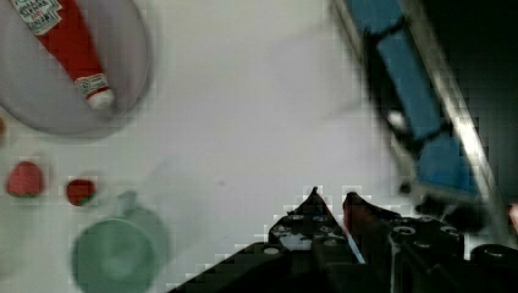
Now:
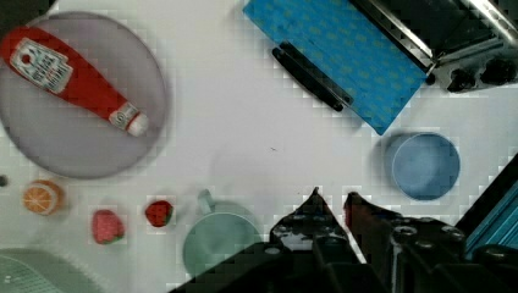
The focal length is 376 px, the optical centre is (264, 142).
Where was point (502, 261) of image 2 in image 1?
on the gripper
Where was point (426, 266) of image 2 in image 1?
on the gripper
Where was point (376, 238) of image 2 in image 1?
on the gripper
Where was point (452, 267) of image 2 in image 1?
on the gripper
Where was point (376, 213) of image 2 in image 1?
on the gripper
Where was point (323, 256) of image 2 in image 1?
on the gripper
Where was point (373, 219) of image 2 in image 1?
on the gripper
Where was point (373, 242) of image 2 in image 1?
on the gripper
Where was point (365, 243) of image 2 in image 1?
on the gripper
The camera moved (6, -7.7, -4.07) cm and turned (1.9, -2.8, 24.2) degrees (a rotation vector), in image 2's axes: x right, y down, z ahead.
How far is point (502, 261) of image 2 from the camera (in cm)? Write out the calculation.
Same point in image 1: it moves with the camera, so can't triangulate
Estimated depth ≈ 10.7 cm
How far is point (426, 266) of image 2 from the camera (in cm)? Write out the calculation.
Same point in image 1: it moves with the camera, so can't triangulate
Estimated depth ≈ 10.4 cm
